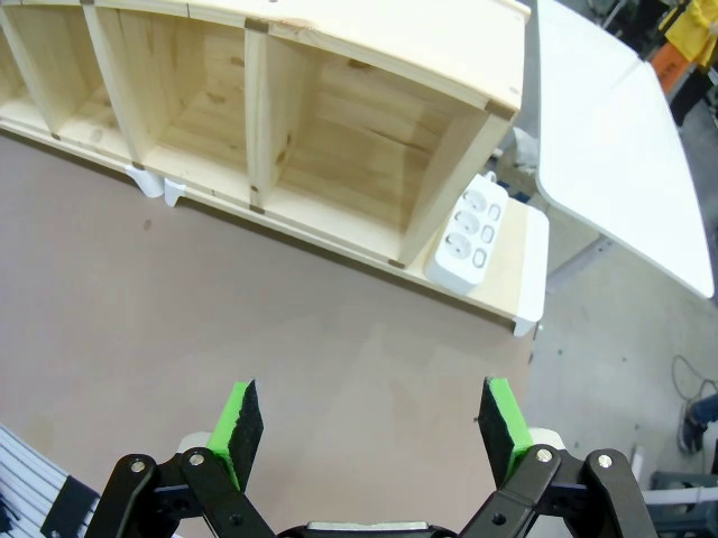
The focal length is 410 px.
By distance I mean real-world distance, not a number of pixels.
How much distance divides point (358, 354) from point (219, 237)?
24.6cm

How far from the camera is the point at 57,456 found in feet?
1.215

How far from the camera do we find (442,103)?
0.482m

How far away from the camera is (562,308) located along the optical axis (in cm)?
176.5

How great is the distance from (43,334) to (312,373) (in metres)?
0.376

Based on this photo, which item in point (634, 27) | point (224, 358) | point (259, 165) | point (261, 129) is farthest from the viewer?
point (634, 27)

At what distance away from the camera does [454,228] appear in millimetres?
520

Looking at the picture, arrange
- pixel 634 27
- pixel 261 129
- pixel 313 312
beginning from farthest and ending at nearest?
1. pixel 634 27
2. pixel 313 312
3. pixel 261 129

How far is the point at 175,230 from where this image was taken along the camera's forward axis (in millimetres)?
522

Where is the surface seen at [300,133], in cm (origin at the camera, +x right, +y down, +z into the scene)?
(-8.6, -19.2, 51.8)

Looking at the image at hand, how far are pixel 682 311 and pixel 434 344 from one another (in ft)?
7.808

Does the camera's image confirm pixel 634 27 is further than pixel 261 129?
Yes

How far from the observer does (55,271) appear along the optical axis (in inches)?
18.09

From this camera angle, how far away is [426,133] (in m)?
0.536

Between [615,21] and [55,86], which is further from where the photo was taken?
[615,21]

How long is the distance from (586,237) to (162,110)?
76.95 inches

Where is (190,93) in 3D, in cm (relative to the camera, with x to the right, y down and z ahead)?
(-25.6, -27.0, 51.8)

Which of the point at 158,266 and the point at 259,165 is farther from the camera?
the point at 158,266

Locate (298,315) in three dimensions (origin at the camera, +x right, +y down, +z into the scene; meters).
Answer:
(-0.084, 0.048, 0.513)

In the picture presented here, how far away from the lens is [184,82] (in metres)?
0.488

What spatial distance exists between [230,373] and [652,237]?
35.73 inches

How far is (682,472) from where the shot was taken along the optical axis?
5.092ft

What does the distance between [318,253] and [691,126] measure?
4275 millimetres
